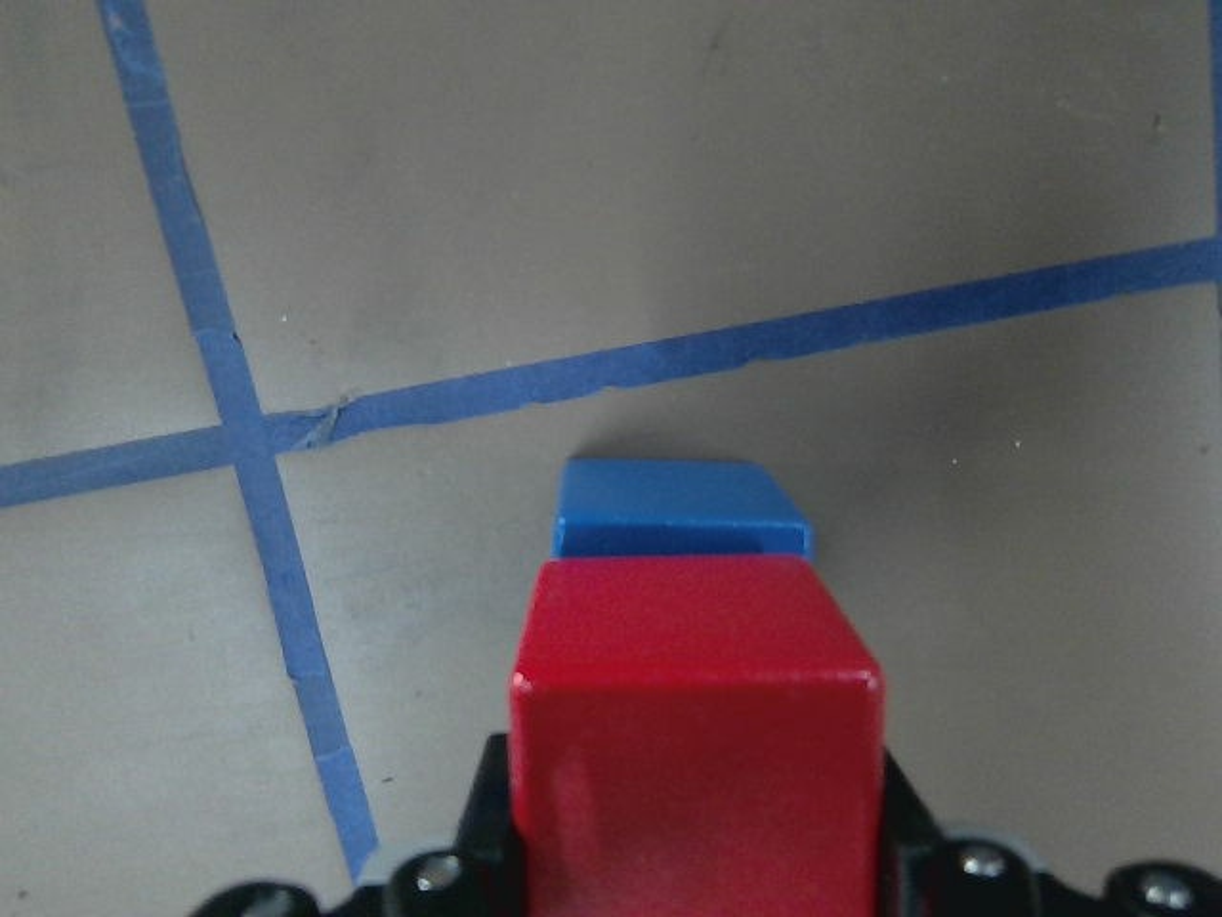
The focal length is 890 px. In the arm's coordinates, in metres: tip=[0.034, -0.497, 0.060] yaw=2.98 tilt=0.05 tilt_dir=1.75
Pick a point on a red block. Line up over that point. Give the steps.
Red block: at (697, 696)
Spot straight below the gripper: (680, 778)
Error right in the image ≈ -0.001 m
Error up in the image ≈ 0.031 m
Image right, in the arm's axes = (cos(yaw), sin(yaw)) = (cos(2.98), sin(2.98)) = (-0.987, 0.161)
Image up, in the arm's axes = (-sin(yaw), cos(yaw)) = (-0.161, -0.987)
Move = error right · image right + error up · image up = -0.001 · (-0.987, 0.161) + 0.031 · (-0.161, -0.987) = (-0.004, -0.031) m
New position = tip + move = (0.034, -0.497) + (-0.004, -0.031) = (0.030, -0.528) m
Distance to move = √((-0.004)² + (-0.031)²) = 0.031 m
Lined up before moving (within 0.02 m)? 0.031 ≥ 0.02, so no
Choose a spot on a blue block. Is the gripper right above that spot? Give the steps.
Blue block: at (625, 507)
Spot straight below the gripper: (680, 778)
Error right in the image ≈ -0.010 m
Error up in the image ≈ 0.046 m
Image right, in the arm's axes = (cos(yaw), sin(yaw)) = (cos(2.98), sin(2.98)) = (-0.987, 0.161)
Image up, in the arm's axes = (-sin(yaw), cos(yaw)) = (-0.161, -0.987)
Move = error right · image right + error up · image up = -0.010 · (-0.987, 0.161) + 0.046 · (-0.161, -0.987) = (0.002, -0.047) m
New position = tip + move = (0.034, -0.497) + (0.002, -0.047) = (0.036, -0.544) m
Distance to move = √(0.002² + (-0.047)²) = 0.047 m
Lined up (within 0.02 m)? 0.047 ≥ 0.02, so no
